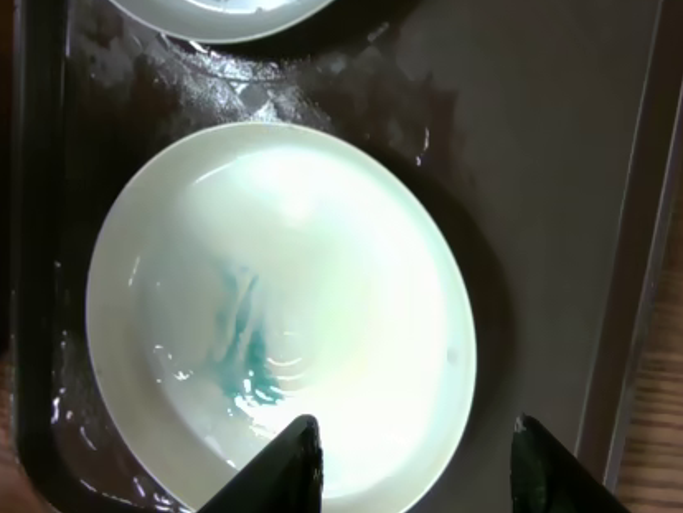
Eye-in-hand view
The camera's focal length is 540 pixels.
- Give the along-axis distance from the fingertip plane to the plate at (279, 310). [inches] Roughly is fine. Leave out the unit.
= 6
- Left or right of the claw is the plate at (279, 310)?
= left
